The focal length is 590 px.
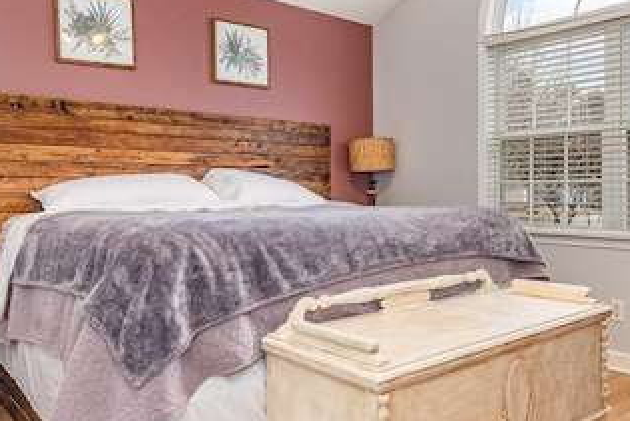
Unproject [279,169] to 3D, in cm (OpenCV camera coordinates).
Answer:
(-23, -30, 428)

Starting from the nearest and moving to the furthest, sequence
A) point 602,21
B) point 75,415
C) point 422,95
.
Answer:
point 75,415
point 602,21
point 422,95

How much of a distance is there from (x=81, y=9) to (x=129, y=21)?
262 millimetres

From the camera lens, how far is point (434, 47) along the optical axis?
425cm

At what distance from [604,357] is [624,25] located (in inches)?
80.5

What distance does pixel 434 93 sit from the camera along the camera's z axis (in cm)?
426

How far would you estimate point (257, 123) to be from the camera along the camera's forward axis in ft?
13.7

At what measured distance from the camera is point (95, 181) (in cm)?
324

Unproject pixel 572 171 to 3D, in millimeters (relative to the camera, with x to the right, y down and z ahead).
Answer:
(1591, -241, 3452)

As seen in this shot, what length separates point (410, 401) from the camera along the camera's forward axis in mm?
1497

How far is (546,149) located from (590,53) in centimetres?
64

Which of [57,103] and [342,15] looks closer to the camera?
[57,103]

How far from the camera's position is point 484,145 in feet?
12.7

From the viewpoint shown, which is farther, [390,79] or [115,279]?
[390,79]

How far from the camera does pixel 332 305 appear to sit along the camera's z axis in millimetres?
1910

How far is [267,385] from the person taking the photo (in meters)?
1.84

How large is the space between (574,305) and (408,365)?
35.3 inches

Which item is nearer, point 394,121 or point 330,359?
point 330,359

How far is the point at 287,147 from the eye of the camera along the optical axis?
4.31 metres

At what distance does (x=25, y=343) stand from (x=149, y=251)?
1177 mm

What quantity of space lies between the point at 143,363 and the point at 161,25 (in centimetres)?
270

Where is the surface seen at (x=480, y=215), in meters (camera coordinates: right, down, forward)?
(0.77, 0.02, 2.66)

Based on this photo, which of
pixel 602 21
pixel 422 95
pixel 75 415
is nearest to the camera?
pixel 75 415
